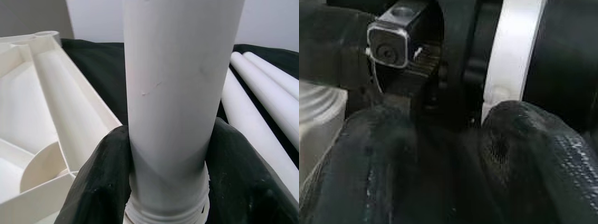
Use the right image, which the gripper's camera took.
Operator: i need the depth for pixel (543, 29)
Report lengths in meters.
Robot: 0.123
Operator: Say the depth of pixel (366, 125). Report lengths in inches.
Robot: 3.3
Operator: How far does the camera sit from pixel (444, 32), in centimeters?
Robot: 12.7
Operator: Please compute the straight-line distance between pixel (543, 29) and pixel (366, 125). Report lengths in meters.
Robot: 0.062
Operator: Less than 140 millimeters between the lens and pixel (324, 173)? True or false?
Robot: true
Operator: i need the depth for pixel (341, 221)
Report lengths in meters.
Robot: 0.061
